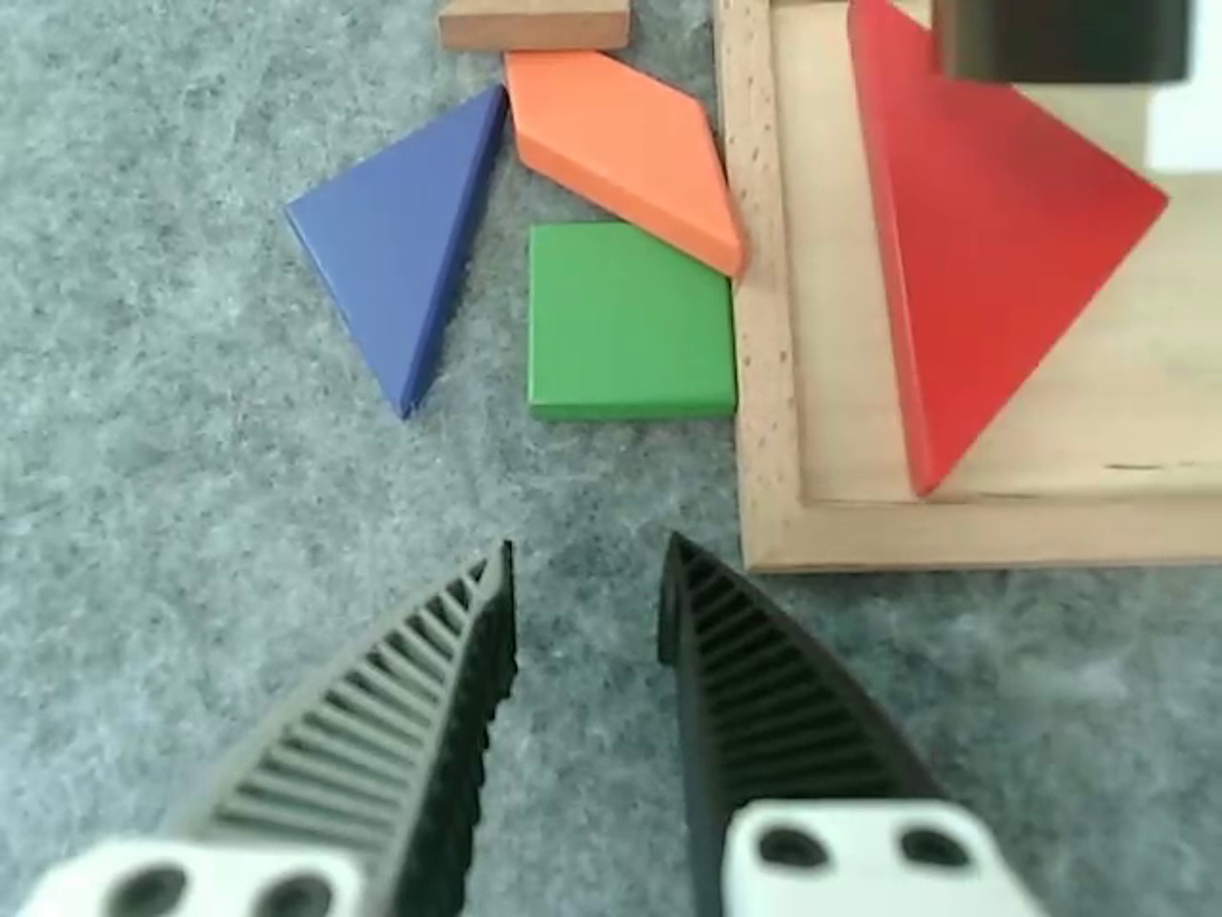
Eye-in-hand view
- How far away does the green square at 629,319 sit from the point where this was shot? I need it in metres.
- ~0.145 metres
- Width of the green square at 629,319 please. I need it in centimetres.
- ~3.4 centimetres
